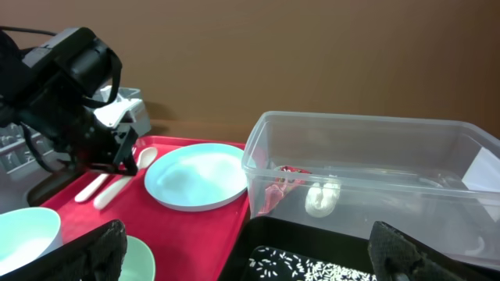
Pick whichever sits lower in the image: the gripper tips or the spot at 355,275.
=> the spot at 355,275
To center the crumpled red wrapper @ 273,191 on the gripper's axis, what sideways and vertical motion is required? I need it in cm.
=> right: 2.8, down: 10.3
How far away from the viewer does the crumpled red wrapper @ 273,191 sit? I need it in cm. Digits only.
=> 29.0
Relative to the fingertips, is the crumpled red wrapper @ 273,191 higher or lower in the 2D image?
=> higher
